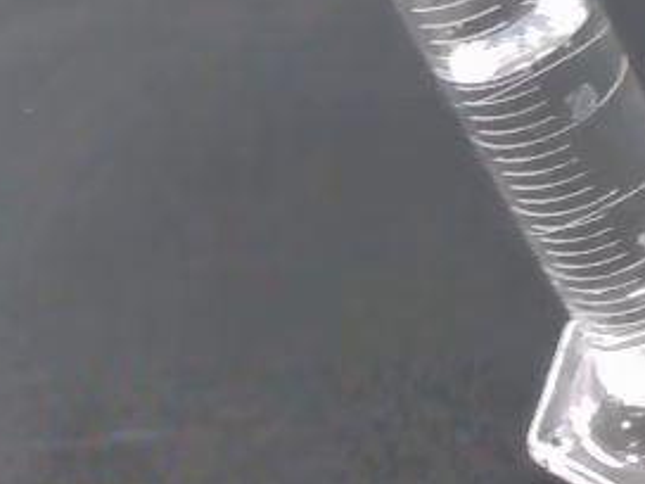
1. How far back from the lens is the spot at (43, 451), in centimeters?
35.0 cm.
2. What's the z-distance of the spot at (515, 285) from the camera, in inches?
12.0 in.
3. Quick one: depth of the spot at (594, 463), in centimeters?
25.0 cm.
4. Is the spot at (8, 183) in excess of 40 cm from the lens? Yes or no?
Yes.
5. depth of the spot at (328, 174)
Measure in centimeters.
37.9 cm.
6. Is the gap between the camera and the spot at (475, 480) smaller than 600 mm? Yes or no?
Yes.
